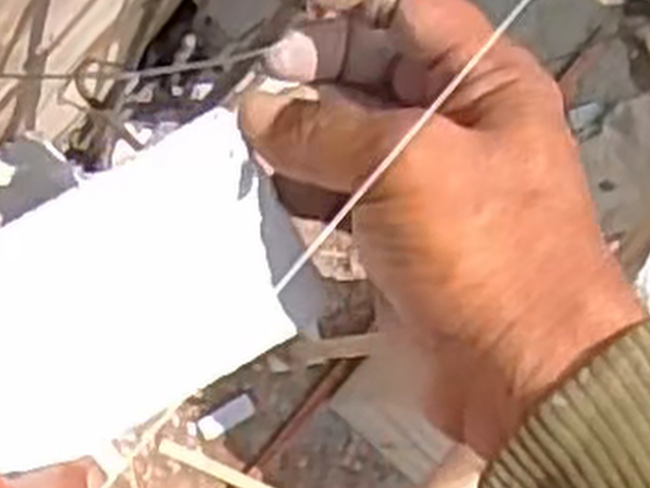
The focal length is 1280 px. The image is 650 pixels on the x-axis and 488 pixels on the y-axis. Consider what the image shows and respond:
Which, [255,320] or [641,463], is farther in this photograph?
[255,320]

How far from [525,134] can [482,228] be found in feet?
0.106

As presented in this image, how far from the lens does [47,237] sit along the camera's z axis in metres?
0.385

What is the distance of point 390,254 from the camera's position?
35.6 centimetres

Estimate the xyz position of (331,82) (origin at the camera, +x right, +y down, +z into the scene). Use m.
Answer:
(0.002, -0.055, 0.442)

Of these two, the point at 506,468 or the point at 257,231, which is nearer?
the point at 506,468

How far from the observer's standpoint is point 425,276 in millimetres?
349

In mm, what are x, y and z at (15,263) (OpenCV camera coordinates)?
(-93, 6, 380)

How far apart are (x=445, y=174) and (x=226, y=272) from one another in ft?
0.274

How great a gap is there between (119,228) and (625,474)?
0.537ft

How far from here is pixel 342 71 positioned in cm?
44.1

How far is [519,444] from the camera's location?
1.113 feet

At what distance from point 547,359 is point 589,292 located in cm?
2.0

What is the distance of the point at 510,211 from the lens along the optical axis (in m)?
0.347

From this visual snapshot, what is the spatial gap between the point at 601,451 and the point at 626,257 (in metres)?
0.501

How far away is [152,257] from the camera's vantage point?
394 millimetres

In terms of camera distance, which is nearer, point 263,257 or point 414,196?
point 414,196

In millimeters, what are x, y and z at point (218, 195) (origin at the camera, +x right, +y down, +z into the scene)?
(-33, -15, 400)

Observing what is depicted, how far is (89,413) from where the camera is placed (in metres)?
0.383

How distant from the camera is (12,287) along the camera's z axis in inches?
14.91

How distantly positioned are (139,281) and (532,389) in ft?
0.411
